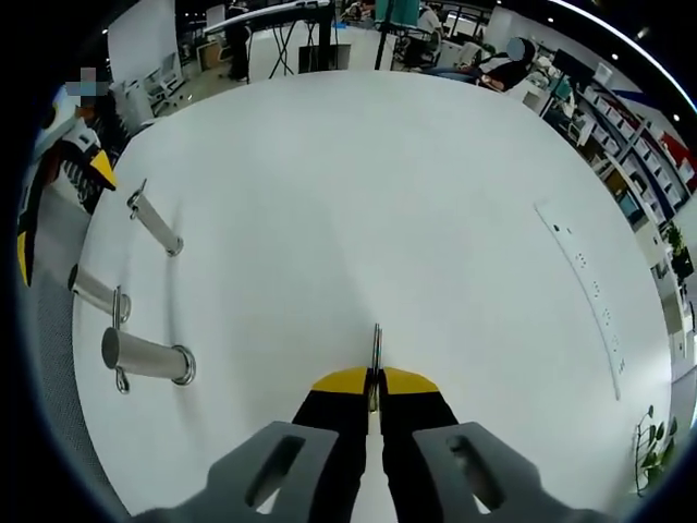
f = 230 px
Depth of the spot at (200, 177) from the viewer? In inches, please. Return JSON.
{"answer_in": 7.0}
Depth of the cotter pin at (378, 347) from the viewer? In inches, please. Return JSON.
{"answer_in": 5.1}
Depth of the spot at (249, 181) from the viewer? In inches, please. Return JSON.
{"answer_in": 7.0}
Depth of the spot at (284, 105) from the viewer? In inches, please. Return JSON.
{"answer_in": 10.0}
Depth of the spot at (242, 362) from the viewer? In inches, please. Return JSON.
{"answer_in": 4.5}
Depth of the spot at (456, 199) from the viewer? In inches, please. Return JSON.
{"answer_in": 7.7}
